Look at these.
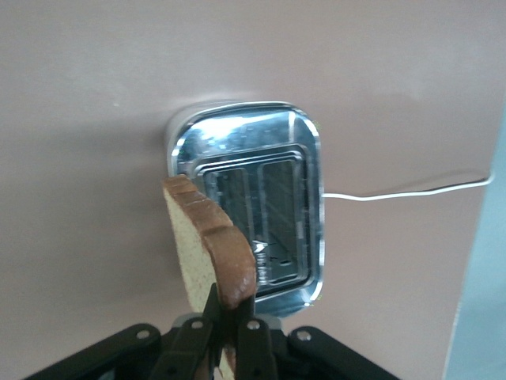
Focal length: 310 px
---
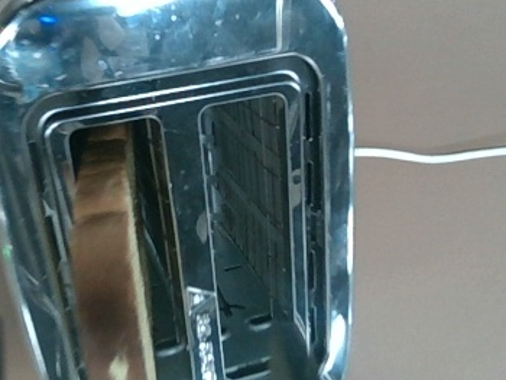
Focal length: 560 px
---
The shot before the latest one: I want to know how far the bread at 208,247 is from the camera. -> 14.7 cm.
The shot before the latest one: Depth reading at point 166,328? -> 52.7 cm.
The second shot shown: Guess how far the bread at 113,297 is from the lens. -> 18.2 cm.
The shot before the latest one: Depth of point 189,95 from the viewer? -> 43.9 cm.
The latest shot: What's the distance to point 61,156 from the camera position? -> 20.5 cm.
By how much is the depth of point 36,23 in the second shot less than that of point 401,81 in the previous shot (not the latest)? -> 35.5 cm.
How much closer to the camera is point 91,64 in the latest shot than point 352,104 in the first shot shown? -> 32.9 cm.
